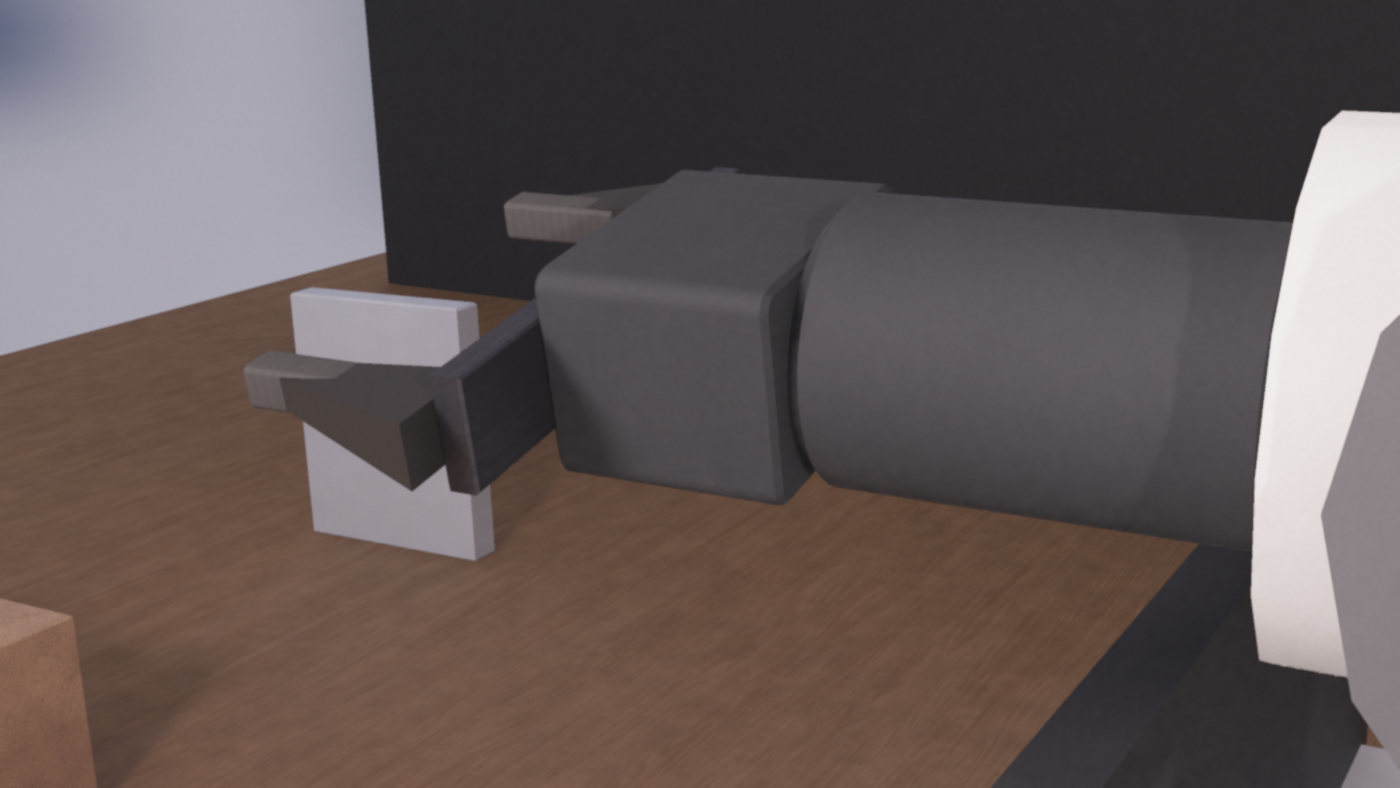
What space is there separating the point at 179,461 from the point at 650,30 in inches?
67.92

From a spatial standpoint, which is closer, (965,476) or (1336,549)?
(1336,549)

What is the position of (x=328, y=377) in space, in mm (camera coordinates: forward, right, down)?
(286, -61, -3)

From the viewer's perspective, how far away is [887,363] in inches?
10.24

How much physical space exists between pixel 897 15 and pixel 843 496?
4.640 ft

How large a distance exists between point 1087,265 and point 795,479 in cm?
5.9

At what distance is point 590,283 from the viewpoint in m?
0.275

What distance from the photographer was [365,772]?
7.307 ft

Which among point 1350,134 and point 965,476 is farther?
point 965,476

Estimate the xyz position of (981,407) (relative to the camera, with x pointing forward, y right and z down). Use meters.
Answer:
(0.255, 0.041, 0.002)

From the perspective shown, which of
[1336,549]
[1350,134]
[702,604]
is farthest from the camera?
[702,604]

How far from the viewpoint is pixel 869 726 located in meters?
2.299

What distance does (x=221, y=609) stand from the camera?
279.1 centimetres

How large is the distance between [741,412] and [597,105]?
451.2 cm

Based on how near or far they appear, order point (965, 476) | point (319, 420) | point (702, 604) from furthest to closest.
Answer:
point (702, 604) → point (319, 420) → point (965, 476)

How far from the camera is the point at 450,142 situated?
199.31 inches

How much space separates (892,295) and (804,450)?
0.103 feet

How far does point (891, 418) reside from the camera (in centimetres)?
26.2

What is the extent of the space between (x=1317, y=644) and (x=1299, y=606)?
10mm

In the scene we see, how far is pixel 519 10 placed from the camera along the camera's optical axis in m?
4.790

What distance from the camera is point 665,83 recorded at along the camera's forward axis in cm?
455.3

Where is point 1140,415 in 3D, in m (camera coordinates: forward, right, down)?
(0.244, 0.062, 0.003)
